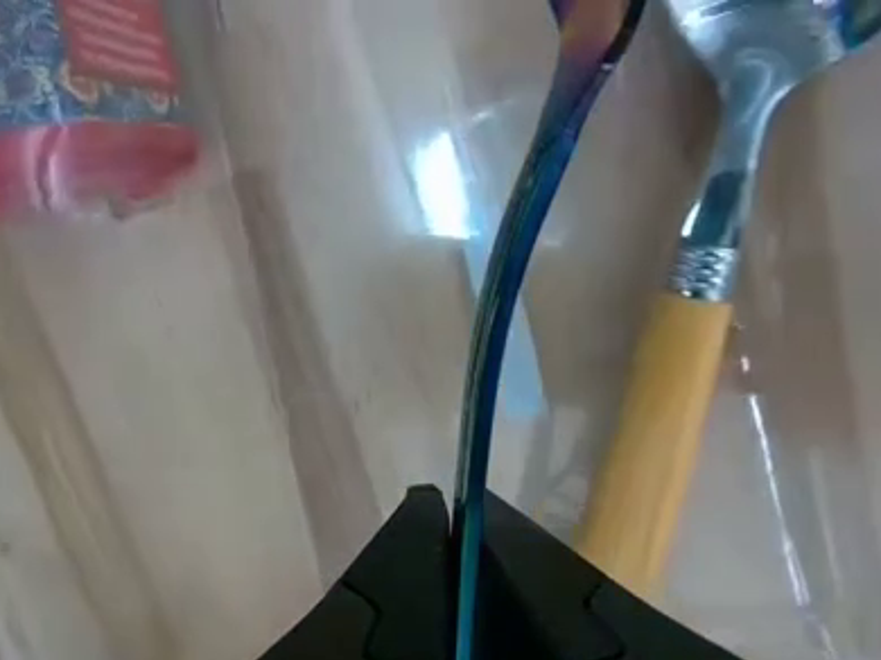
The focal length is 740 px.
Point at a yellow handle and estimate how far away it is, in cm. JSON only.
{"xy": [635, 500], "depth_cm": 13.4}
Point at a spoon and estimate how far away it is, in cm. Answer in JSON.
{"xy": [766, 44], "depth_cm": 11.8}
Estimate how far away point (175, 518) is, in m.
0.189
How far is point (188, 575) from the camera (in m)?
0.193
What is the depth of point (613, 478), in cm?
13.6
